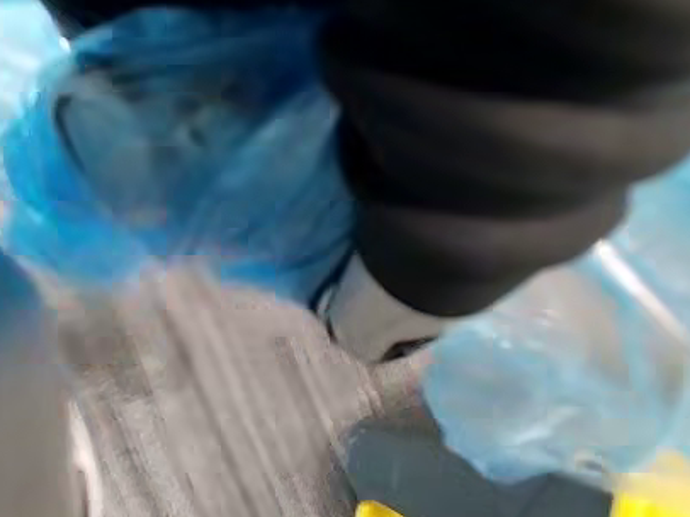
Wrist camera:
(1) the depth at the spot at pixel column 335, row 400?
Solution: 68.5 centimetres
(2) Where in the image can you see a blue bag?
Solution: column 191, row 164
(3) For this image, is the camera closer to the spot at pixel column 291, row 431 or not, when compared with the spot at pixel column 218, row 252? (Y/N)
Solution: N
